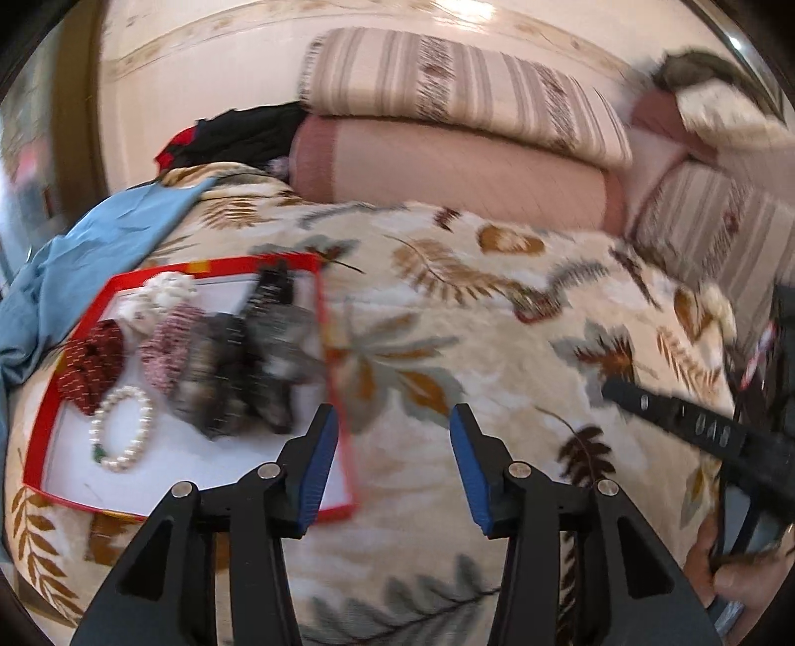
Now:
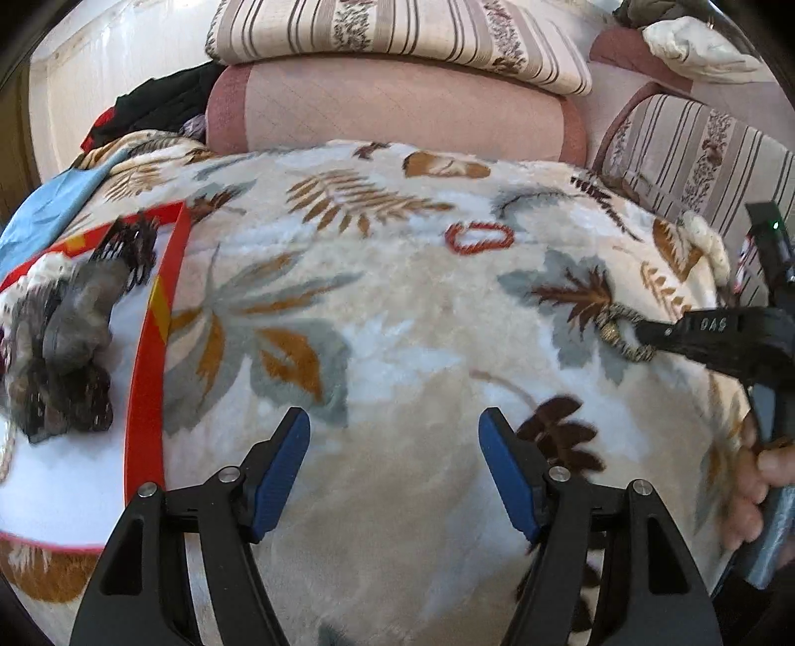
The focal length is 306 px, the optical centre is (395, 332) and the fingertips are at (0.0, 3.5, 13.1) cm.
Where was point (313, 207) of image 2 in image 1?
[417, 276]
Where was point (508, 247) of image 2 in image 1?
[558, 319]
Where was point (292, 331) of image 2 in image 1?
[423, 374]
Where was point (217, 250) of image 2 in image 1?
[350, 303]
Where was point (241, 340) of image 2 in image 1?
[386, 376]
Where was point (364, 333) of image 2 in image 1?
[470, 379]
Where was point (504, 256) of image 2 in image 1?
[555, 326]
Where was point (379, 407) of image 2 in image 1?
[486, 426]
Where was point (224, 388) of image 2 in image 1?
[380, 408]
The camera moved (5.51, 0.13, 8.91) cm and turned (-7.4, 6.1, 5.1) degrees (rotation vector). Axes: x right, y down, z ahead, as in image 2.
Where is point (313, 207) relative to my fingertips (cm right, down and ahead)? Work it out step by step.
In image 1: (417, 276)
Lens distortion: too large to triangulate
Depth ≈ 25.7 cm
Right of the camera ≈ -7.6 cm
Down from the camera ≈ -11.5 cm
From the fingertips = (right, down, depth) − fingertips = (-7.6, -11.5, 25.7) − (0.0, 3.5, 13.1) = (-7.6, -15.0, 12.6) cm
Would the fingertips close on that exact spot? no
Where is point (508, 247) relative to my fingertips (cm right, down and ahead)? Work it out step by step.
In image 1: (558, 319)
Lens distortion: too large to triangulate
Depth ≈ 24.8 cm
Right of the camera ≈ 9.9 cm
Down from the camera ≈ -7.5 cm
From the fingertips = (right, down, depth) − fingertips = (9.9, -7.5, 24.8) − (0.0, 3.5, 13.1) = (9.9, -11.0, 11.7) cm
Would the fingertips close on that exact spot? no
